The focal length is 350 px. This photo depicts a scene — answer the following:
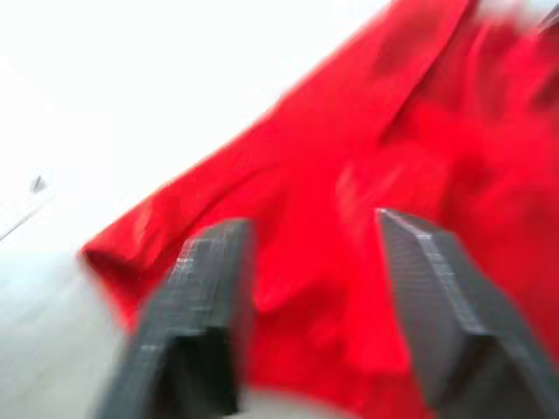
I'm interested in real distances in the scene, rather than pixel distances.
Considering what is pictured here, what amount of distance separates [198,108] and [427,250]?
190mm

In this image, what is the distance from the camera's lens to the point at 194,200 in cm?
14.2

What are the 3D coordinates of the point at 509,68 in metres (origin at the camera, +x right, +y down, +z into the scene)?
(0.143, -0.088, 0.213)

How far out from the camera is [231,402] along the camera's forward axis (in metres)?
0.063

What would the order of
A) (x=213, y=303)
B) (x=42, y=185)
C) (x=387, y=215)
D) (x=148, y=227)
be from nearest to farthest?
(x=213, y=303) < (x=387, y=215) < (x=148, y=227) < (x=42, y=185)

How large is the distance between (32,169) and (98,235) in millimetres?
69

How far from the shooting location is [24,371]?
0.117m

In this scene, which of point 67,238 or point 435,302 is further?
point 67,238

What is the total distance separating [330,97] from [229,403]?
0.168 meters

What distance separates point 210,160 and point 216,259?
0.317 feet

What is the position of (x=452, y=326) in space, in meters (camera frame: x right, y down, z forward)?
(0.030, 0.021, 0.060)

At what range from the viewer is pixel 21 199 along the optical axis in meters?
0.164

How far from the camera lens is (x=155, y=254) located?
129mm

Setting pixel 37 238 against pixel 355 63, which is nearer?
pixel 37 238

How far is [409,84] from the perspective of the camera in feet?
0.654

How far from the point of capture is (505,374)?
5.4 cm

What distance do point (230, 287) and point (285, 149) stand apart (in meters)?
0.113

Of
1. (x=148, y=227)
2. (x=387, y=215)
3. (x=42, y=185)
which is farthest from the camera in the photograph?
(x=42, y=185)

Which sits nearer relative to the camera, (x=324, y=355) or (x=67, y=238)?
(x=324, y=355)

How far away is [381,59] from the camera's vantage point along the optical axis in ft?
0.697

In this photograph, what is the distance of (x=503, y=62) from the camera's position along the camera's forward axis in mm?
216

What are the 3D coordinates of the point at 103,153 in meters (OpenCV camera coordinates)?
(-0.097, -0.030, 0.187)

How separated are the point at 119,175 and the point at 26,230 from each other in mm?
47
